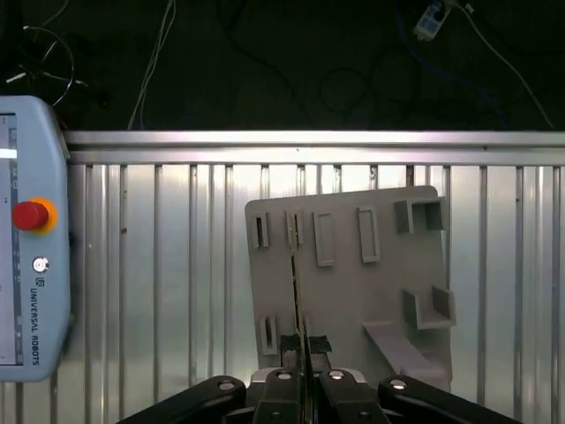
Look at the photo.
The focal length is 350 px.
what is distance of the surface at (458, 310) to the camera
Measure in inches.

14.9 inches

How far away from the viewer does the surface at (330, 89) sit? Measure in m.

1.195 metres

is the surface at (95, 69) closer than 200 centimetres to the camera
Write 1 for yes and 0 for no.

1

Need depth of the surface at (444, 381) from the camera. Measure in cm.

23.7 centimetres

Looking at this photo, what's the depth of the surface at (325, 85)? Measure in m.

1.195 metres

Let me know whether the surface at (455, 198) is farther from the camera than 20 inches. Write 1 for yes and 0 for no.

0

